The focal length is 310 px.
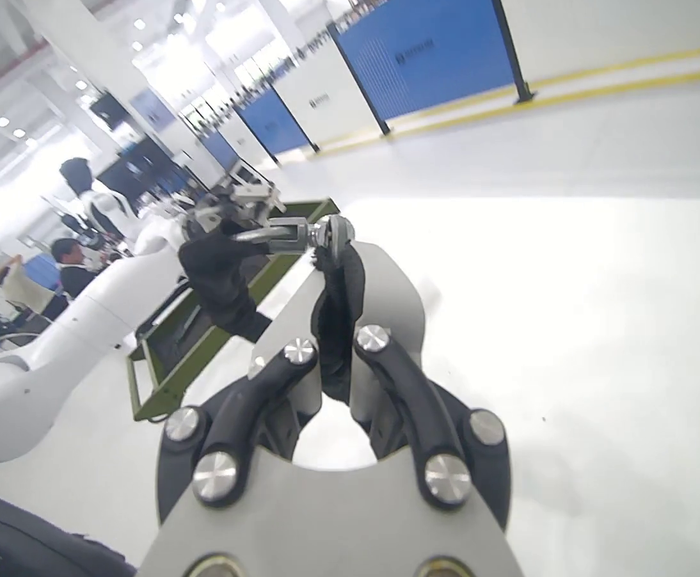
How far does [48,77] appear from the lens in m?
4.23

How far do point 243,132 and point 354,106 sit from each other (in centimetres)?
247.5

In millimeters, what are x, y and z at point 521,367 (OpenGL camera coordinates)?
(171, -79, -313)

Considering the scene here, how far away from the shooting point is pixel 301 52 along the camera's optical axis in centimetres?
311.5

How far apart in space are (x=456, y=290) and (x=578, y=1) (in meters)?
2.40

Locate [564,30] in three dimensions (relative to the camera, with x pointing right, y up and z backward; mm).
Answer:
(1364, 1624, -1774)

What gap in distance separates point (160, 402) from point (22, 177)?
21.629 ft

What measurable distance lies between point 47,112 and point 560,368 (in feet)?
24.18

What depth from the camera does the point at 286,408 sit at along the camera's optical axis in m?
0.08

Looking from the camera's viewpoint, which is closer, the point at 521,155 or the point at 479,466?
the point at 479,466

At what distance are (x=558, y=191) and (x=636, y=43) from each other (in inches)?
46.40

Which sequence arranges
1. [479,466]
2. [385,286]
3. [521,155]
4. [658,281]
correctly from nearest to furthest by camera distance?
[479,466]
[385,286]
[658,281]
[521,155]

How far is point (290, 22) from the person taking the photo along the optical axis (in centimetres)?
472.4

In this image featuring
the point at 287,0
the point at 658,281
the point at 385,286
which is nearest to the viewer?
the point at 385,286

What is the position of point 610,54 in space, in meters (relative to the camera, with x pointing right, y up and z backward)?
(1.626, 1.443, -1.740)

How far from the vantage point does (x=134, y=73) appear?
4.12 metres

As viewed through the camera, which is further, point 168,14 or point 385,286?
point 168,14

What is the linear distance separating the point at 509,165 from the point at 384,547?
215.7 cm

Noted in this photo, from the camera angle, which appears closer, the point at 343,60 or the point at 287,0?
the point at 343,60

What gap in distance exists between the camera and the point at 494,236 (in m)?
0.44

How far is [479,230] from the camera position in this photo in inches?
18.13

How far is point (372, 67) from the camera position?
2706mm

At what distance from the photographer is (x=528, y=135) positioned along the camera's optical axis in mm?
1897
